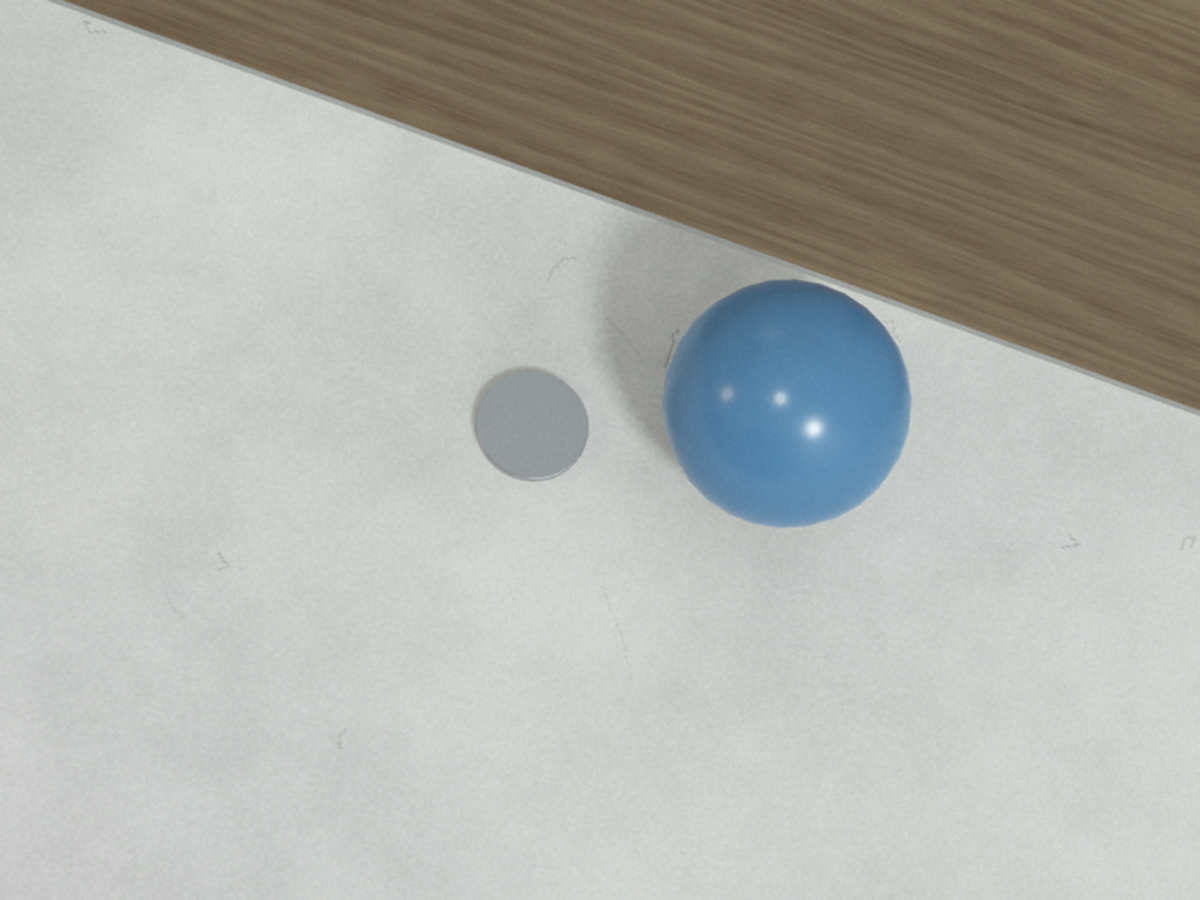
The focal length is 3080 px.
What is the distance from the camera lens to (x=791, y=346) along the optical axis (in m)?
0.512

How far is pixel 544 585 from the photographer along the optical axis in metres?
0.538

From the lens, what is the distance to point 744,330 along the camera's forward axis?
1.691ft

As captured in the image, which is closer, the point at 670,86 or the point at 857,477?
the point at 857,477

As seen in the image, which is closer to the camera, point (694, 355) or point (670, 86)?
point (694, 355)

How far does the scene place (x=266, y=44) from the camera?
1437mm

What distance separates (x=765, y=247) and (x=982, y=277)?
10.4 centimetres

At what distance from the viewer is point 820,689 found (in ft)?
1.766

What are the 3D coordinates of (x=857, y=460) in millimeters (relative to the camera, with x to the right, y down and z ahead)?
(43, 2, 515)

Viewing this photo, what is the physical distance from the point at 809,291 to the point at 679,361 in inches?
0.98

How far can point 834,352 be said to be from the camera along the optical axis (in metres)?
0.512

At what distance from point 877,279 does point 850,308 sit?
3.039ft

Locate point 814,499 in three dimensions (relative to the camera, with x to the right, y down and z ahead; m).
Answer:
(0.036, 0.008, 0.518)

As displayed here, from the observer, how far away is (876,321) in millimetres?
524

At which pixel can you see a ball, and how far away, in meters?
(787, 403), 0.510 meters

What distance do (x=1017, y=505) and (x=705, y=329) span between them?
0.073 m

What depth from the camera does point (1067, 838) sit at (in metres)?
0.536
